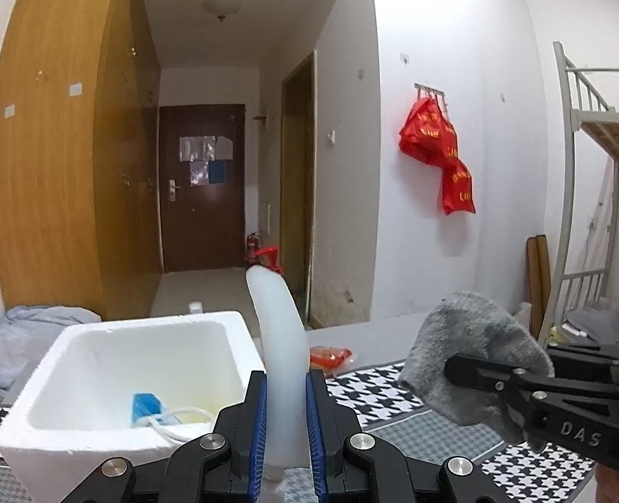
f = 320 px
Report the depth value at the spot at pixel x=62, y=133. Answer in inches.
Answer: I'd say 40.2 inches.
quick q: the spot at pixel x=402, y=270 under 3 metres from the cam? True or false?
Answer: True.
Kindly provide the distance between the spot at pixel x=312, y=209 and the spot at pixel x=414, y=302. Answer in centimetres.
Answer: The distance is about 101.4 centimetres.
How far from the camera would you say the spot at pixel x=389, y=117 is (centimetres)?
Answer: It's about 141.6 centimetres away.
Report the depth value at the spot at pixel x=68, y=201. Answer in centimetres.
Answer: The depth is 109.5 centimetres.
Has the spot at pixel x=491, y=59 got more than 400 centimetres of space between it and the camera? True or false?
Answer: False.
